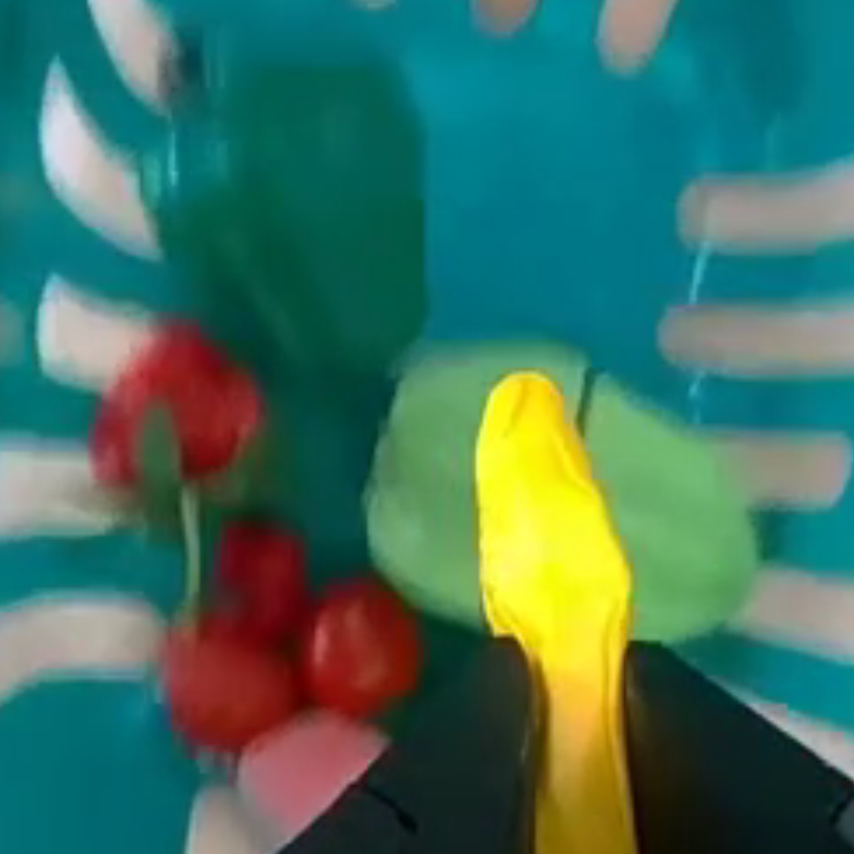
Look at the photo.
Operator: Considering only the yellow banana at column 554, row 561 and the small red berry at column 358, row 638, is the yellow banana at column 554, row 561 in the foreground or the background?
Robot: the foreground
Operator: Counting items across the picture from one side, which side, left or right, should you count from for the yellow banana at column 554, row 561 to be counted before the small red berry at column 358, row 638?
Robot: right
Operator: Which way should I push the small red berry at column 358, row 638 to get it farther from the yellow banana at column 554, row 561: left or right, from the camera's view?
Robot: left
